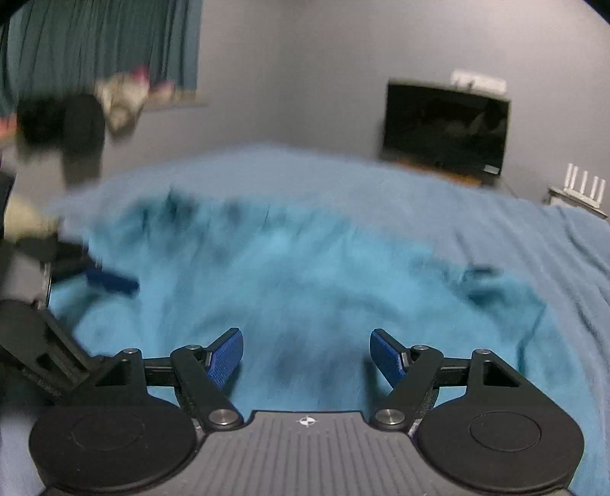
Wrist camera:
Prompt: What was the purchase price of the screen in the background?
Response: The price of the screen cannot be determined from the photo.

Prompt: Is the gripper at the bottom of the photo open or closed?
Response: It is open.

Prompt: How far away from the viewer does pixel 177,330 sit? (in millimeters) Reply in plain English.
Response: It's 209 mm away.

Prompt: Which is nearer in depth, the dark screen located at 446,129 or pixel 99,193? Reply in plain English.
Response: That would be pixel 99,193.

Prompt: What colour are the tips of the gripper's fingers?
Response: Blue.

